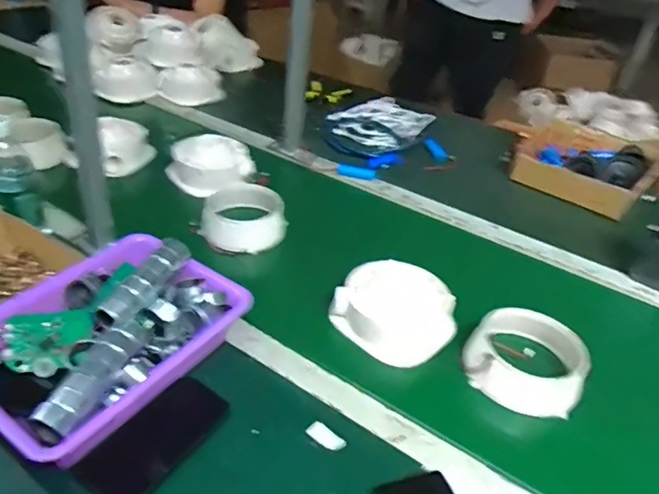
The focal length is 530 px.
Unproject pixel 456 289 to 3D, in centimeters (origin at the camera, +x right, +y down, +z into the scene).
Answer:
(24.1, 8.1, 103.6)

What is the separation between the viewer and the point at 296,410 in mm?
560

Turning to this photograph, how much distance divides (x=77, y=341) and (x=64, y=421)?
10.3cm

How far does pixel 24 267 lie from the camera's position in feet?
2.167

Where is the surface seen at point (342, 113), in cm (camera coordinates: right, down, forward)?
(2.5, -28.1, 112.6)

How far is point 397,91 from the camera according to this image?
6.450 feet

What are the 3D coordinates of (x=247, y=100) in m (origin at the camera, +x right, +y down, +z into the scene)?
(-0.185, -0.328, 1.183)

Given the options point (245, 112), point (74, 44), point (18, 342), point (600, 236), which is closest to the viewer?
point (18, 342)

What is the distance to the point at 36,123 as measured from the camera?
2.963ft

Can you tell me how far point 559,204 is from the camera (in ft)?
3.266

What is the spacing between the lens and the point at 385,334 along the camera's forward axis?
681mm

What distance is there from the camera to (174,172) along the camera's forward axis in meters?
0.853

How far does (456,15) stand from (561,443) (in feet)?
4.281

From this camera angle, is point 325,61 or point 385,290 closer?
point 385,290

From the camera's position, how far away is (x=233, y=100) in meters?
1.185

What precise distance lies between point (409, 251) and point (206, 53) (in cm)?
67.6

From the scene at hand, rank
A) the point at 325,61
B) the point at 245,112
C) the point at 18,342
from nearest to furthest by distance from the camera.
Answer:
the point at 18,342
the point at 245,112
the point at 325,61

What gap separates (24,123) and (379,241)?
67.1cm

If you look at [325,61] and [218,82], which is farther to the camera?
[325,61]

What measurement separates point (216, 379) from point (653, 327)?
0.797 meters

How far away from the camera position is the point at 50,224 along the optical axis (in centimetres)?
76.2

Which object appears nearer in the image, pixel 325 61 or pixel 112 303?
pixel 112 303

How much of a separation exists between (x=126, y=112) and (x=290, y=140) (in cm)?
37.5
